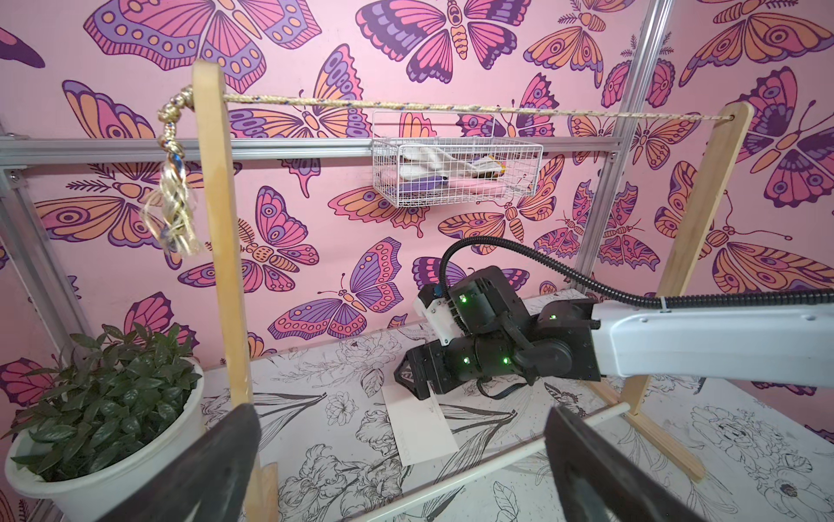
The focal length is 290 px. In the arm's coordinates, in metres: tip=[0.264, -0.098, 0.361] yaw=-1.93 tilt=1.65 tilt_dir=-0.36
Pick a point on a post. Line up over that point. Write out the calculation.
Post: at (206, 82)
Spot straight below the gripper: below the image
Gap right in the image ~ -0.100 m
Gap up in the image ~ 0.095 m
Image right, in the arm's axes = (cos(yaw), sin(yaw)) = (cos(-1.93), sin(-1.93)) = (-0.352, -0.936)
Image up, in the arm's axes = (-sin(yaw), cos(yaw)) = (0.936, -0.352)
Move = gap right * image right + gap up * image up = -0.100 * (-0.352, -0.936) + 0.095 * (0.936, -0.352) = (0.124, 0.060) m
Goal = tip + move = (0.264, -0.098) + (0.124, 0.060) = (0.388, -0.038) m
Distance to move = sqrt(0.124**2 + 0.060**2) = 0.138 m
Already lined up (within 0.02 m)? 0.138 >= 0.02, so no
